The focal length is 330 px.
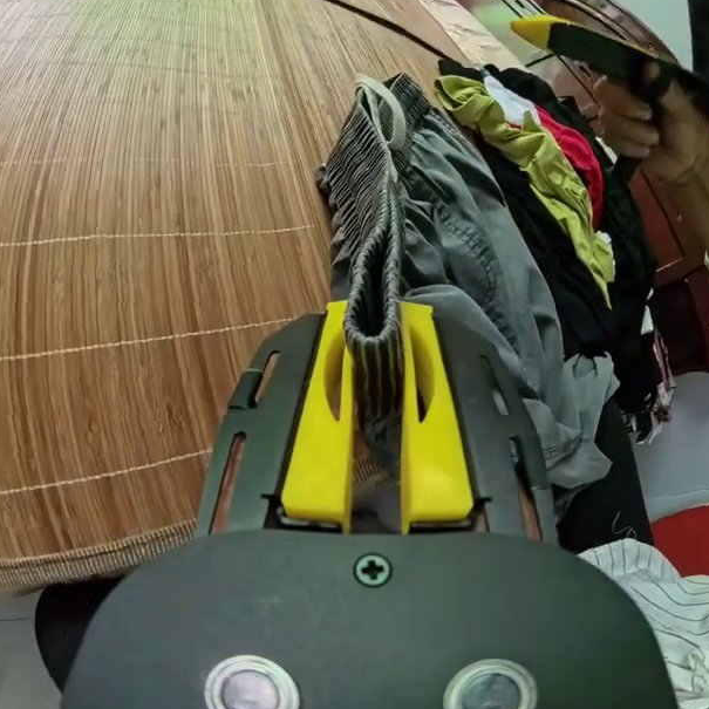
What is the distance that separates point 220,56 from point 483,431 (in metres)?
0.441

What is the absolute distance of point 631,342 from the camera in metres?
0.626

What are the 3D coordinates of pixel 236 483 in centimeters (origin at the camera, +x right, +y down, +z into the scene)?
(-2.6, 2.9, 6.9)

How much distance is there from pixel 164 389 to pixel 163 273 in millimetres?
77

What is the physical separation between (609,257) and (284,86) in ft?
2.416

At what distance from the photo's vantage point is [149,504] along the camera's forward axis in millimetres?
157

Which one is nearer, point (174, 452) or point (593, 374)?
point (174, 452)

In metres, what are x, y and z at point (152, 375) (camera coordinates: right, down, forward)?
(-0.121, 0.015, 0.178)

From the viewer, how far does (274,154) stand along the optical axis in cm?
26.5

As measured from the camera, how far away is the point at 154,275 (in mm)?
191

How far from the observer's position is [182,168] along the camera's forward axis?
8.50 inches

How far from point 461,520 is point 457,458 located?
0.014 metres

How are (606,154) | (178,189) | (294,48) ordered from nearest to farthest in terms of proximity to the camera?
(178,189)
(294,48)
(606,154)

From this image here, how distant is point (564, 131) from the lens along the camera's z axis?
0.576 m

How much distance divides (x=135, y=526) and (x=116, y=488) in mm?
24

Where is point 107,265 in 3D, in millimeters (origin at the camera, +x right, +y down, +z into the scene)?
(-160, -52, 173)

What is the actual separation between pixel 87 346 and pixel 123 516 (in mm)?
98

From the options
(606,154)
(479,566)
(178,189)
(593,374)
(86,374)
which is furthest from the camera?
(606,154)

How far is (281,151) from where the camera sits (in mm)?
269

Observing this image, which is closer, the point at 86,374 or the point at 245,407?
the point at 245,407

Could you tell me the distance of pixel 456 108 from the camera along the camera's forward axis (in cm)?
52.2

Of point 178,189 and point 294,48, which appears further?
point 294,48

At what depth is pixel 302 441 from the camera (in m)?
0.078
